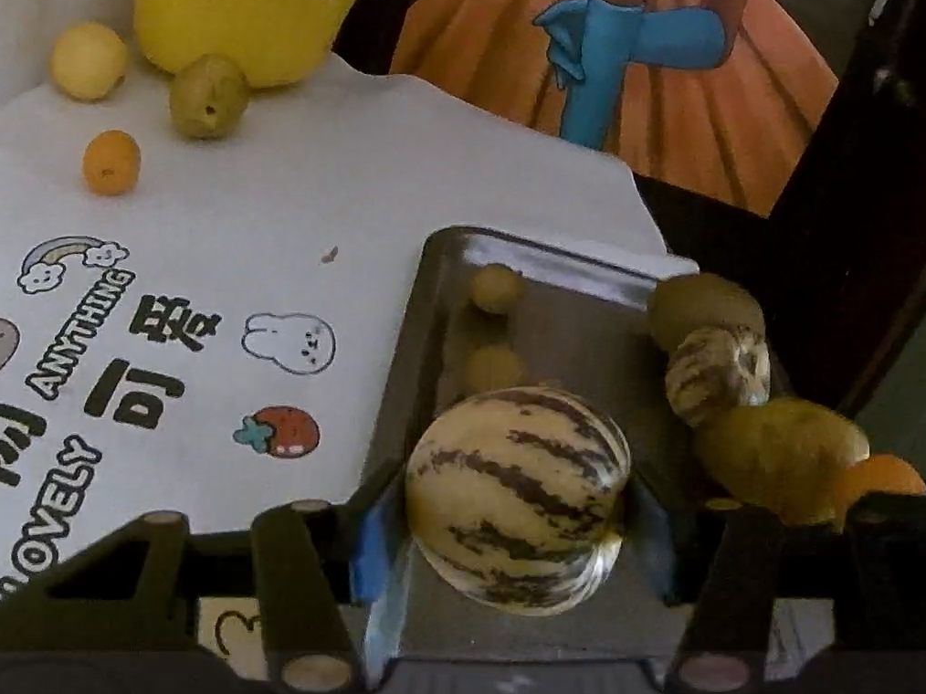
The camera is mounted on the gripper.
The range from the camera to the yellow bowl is 43.6 centimeters.
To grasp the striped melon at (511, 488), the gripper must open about 4.4 centimeters.
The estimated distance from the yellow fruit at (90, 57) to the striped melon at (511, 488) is 42.5 centimeters.
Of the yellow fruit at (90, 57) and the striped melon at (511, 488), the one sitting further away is the yellow fruit.
